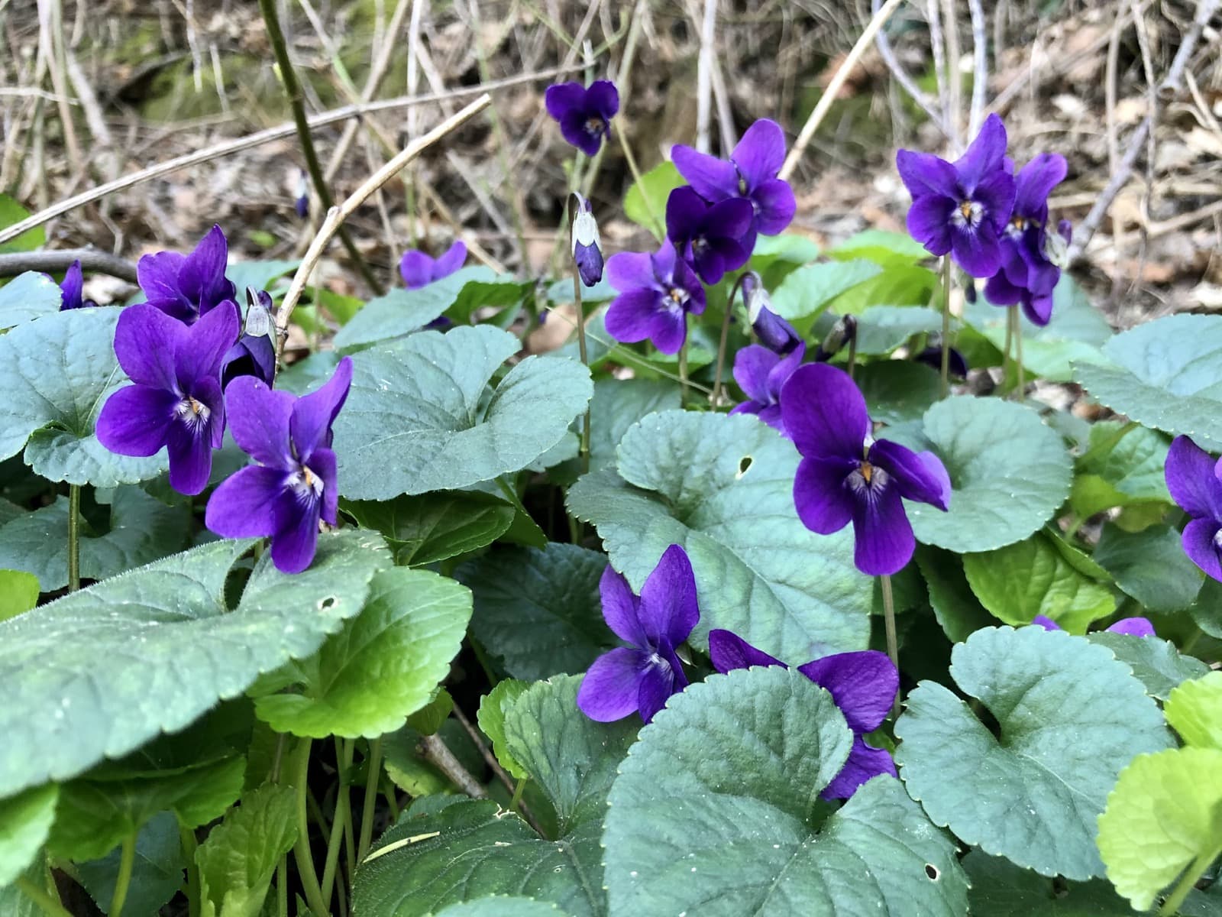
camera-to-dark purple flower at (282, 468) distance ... 13.5 cm
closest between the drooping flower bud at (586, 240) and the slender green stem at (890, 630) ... the slender green stem
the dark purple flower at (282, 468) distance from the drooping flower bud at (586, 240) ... 6.7 cm
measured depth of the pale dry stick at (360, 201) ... 18.4 cm
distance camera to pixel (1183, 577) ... 17.9 cm
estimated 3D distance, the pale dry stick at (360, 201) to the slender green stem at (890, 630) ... 10.1 cm
